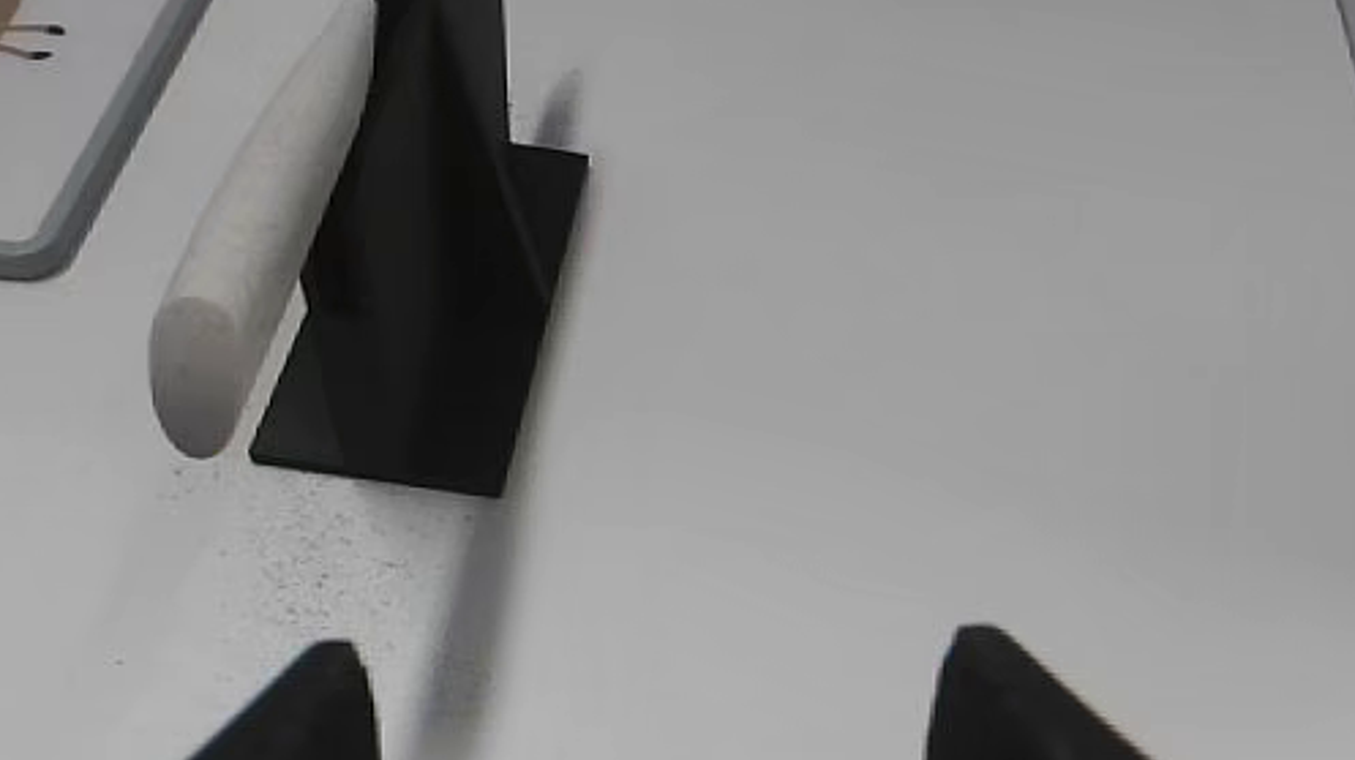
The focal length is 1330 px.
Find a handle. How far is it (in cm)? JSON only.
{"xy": [230, 284], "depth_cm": 25.6}
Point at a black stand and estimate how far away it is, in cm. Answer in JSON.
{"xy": [437, 254], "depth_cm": 40.2}
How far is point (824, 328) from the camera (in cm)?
45.8
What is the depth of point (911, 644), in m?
0.388
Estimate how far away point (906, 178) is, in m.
0.503
